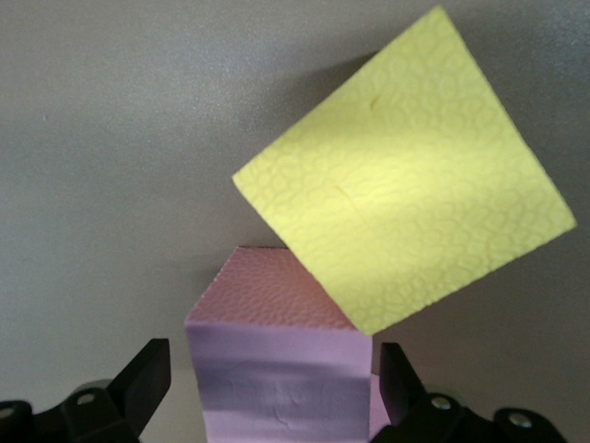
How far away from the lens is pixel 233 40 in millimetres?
136

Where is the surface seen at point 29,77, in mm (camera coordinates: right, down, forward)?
(-116, -64, 153)

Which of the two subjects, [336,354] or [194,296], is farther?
[194,296]

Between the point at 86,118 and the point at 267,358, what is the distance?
13.0 centimetres

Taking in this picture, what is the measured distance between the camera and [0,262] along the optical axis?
192 mm

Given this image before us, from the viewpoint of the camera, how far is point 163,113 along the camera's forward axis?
0.493 ft

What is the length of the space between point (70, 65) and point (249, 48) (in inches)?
3.05

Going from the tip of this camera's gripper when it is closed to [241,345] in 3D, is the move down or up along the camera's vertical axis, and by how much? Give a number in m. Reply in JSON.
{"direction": "up", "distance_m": 0.024}

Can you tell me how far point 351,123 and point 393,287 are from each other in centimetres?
4.3

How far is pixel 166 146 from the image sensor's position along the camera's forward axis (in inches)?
6.12

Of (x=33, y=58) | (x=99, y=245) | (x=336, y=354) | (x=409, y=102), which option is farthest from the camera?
(x=99, y=245)

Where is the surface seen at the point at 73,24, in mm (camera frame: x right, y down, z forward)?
(-90, -81, 142)

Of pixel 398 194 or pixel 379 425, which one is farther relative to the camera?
pixel 379 425

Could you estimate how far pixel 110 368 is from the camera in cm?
21.0

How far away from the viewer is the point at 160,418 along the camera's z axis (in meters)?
0.22

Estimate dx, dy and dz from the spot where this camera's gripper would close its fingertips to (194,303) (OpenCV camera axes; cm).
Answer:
(-4.3, -2.2, 2.0)

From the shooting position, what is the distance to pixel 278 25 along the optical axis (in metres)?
0.13

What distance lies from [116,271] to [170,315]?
0.04 m

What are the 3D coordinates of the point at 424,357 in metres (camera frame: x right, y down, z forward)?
(0.063, 0.065, 0.176)

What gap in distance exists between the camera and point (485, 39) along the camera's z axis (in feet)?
0.41

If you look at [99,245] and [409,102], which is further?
[99,245]

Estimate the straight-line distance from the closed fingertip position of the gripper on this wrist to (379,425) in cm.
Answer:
5.8

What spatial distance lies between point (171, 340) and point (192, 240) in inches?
2.50

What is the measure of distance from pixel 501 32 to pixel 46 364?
0.938ft

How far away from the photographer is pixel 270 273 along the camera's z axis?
0.462ft

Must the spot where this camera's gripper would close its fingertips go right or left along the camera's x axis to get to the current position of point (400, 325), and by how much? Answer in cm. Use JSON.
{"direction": "right", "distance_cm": 6.0}

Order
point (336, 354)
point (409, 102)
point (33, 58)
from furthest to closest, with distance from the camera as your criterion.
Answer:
1. point (33, 58)
2. point (336, 354)
3. point (409, 102)
